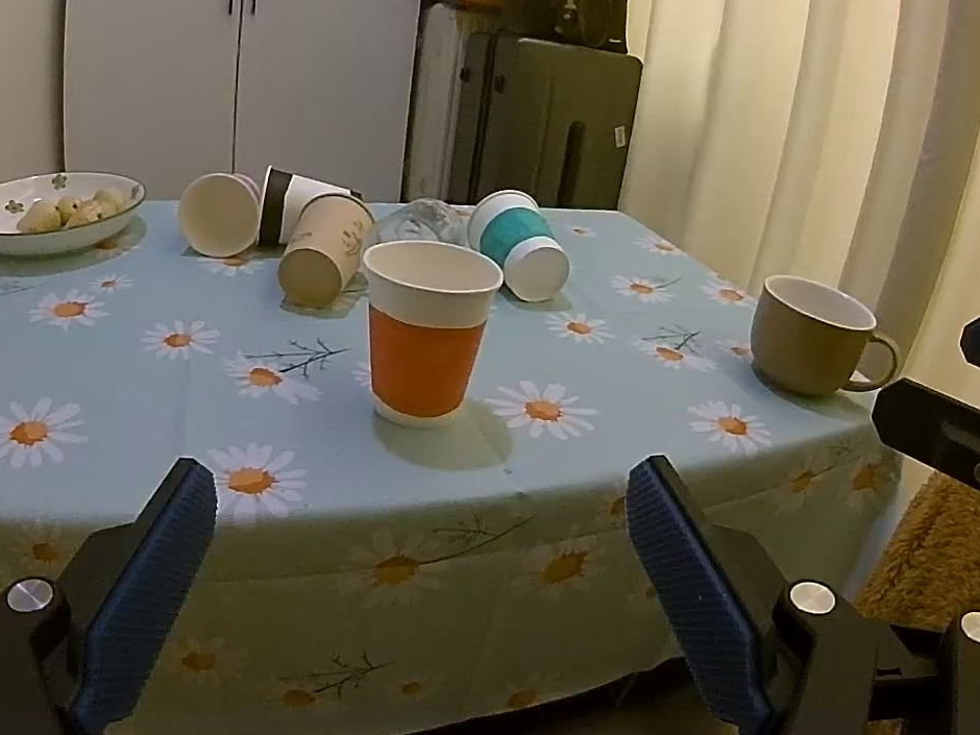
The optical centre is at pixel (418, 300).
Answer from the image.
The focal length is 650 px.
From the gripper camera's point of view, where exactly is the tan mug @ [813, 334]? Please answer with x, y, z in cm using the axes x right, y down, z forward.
[28.0, 2.4, 40.5]
